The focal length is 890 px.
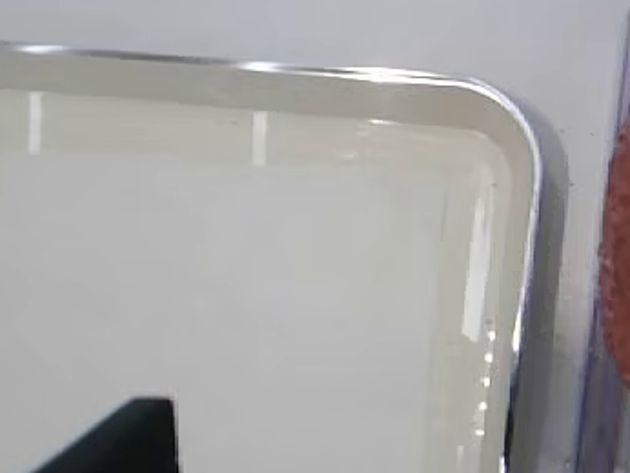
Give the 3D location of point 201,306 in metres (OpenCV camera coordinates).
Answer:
(-0.038, 0.024, 0.302)

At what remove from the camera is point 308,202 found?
296mm

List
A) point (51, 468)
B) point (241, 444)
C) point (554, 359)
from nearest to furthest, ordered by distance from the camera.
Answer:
point (51, 468)
point (554, 359)
point (241, 444)

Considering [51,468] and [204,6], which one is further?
[204,6]

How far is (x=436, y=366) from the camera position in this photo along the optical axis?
0.915 feet

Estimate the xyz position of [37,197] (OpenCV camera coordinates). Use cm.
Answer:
(-9.5, -1.3, 32.3)

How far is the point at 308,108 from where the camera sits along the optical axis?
295 millimetres

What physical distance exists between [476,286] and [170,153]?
11.4 cm

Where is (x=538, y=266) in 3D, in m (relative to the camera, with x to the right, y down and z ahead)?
(0.070, 0.009, 0.274)

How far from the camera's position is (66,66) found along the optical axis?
0.313m

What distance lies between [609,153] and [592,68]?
0.028m

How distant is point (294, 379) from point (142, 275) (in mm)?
63

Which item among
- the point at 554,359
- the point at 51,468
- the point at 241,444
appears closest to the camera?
the point at 51,468

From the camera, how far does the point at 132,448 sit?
10.5 centimetres

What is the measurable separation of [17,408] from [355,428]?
118mm

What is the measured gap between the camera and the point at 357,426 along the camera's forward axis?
284mm

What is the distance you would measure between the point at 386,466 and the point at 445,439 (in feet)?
0.068

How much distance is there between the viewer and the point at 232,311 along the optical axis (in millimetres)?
299

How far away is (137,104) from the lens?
0.316 meters

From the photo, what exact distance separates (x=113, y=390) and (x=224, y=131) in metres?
0.095

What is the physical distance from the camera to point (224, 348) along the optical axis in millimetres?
298

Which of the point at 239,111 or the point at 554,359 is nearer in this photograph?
the point at 554,359
